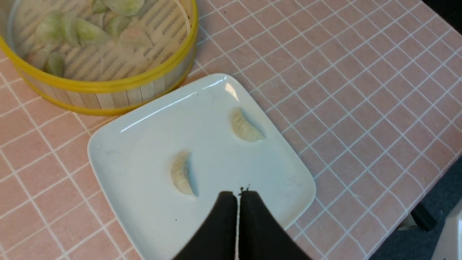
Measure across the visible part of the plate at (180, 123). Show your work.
Actual span ~ 24.1 cm
Edges: (115, 214), (281, 135)
Span in pixels = sqrt((281 - 115)**2 + (214 - 135)**2) = 184 px
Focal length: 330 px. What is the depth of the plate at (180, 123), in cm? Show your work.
Depth = focal length * actual span / span in pixels = 330 * 24.1 / 184 = 43.2 cm
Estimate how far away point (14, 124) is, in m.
0.42
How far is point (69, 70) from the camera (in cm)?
43.6
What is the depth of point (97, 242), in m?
0.38
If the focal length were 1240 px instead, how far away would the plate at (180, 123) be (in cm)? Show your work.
Depth = focal length * actual span / span in pixels = 1240 * 24.1 / 184 = 162.4 cm
